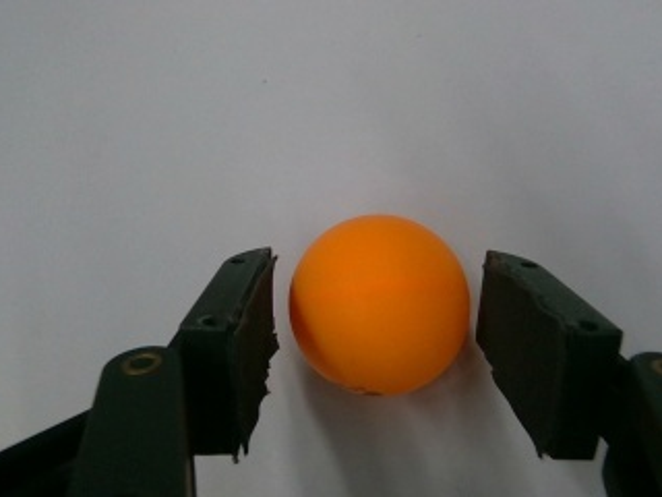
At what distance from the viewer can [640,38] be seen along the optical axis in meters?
0.142

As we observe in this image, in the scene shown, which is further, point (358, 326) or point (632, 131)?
point (632, 131)

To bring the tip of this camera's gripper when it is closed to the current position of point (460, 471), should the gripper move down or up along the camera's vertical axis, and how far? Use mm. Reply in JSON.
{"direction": "down", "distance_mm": 46}

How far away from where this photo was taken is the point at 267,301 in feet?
0.292

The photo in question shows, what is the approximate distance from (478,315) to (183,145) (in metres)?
0.109

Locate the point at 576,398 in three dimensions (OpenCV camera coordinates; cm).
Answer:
(3.6, 2.2, 6.6)

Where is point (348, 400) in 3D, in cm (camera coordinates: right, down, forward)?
(0.5, 3.9, 11.5)

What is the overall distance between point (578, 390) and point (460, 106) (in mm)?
101

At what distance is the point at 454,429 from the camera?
0.109m

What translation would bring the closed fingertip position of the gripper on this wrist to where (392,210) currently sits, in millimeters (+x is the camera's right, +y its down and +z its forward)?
(9, -18, 20)

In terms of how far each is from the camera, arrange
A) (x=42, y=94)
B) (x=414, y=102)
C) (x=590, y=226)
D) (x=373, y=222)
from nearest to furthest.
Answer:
(x=373, y=222), (x=590, y=226), (x=414, y=102), (x=42, y=94)

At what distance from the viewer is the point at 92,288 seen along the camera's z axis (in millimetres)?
136

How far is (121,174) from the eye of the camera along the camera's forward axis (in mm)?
149

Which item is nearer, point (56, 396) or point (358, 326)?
point (358, 326)

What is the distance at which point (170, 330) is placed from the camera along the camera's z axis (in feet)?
0.420

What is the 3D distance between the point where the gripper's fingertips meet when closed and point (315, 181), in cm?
4.1

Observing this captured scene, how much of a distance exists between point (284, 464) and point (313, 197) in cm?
7.4

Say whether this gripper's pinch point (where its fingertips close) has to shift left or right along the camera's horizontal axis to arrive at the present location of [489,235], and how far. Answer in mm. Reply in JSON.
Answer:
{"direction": "right", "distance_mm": 35}

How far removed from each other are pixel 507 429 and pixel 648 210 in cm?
7.1

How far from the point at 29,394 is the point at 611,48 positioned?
20.4 centimetres

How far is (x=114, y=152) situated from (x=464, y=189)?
116 mm

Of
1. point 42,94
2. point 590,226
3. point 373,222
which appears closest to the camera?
point 373,222

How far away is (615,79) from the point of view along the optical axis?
13.8 centimetres

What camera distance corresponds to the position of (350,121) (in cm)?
14.5

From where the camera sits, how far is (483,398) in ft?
0.363

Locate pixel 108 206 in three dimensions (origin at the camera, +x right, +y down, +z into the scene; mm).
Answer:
(-72, -14, 145)

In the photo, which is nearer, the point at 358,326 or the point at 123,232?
the point at 358,326
